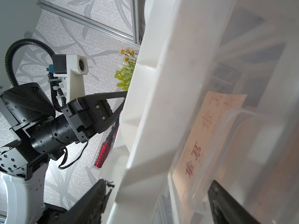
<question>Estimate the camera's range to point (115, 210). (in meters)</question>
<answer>0.084 meters.</answer>
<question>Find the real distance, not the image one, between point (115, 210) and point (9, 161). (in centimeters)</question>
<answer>28.5 centimeters.</answer>
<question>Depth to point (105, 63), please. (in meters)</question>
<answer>0.730 meters.</answer>
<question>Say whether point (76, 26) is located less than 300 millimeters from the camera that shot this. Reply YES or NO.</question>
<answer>NO.</answer>
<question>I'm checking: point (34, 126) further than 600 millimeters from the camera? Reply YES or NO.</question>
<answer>NO.</answer>
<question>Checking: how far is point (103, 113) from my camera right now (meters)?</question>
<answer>0.235 meters.</answer>
